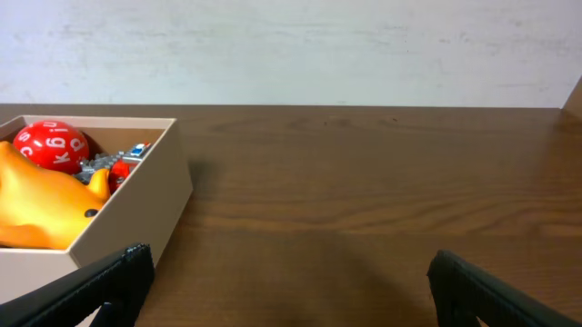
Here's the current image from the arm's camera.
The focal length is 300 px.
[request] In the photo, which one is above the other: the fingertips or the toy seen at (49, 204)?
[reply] the toy seen at (49, 204)
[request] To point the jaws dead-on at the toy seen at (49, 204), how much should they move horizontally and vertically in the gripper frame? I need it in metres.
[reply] left: 0.201 metres / down: 0.063 metres
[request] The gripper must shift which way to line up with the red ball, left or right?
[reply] left
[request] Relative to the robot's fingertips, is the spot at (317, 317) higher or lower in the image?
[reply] lower
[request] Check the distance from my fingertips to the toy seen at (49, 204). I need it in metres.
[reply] ~0.250 metres
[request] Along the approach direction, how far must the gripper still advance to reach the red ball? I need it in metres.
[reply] ~0.210 metres
